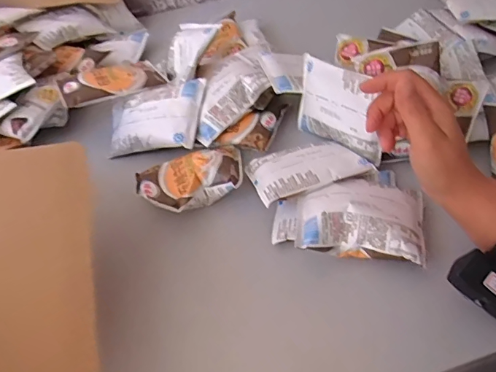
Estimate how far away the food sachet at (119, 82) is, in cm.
59.3
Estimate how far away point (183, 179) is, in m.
0.467
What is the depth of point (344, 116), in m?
0.493
